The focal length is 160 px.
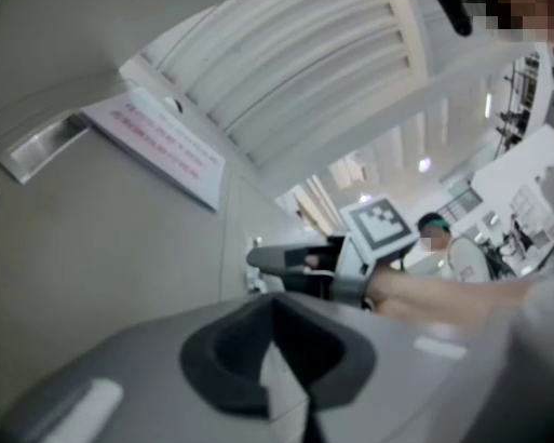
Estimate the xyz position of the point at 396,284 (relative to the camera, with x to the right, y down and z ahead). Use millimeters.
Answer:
(121, 65, 139)

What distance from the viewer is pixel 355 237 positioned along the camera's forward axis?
0.149 m

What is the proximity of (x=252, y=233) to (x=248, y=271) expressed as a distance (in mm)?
77

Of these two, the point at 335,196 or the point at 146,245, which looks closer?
the point at 146,245

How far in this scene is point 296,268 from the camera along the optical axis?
0.173 metres

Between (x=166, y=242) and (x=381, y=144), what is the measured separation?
18.351 ft

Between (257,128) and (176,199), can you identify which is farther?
(257,128)

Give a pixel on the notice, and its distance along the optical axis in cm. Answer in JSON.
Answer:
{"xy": [154, 141], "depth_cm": 16.9}

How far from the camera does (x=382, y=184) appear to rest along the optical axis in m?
5.216

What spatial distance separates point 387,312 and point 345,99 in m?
1.594

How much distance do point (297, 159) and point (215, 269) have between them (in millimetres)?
1277

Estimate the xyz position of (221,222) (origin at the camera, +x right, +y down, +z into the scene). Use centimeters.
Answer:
(-8.0, 0.1, 22.8)

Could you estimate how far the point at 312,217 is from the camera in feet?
16.897

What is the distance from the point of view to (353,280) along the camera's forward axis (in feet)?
0.445

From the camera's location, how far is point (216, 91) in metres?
0.965

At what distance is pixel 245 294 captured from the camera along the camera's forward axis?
197 mm

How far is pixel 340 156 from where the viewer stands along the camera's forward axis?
128.5cm

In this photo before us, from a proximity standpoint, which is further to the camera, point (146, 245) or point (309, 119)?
point (309, 119)
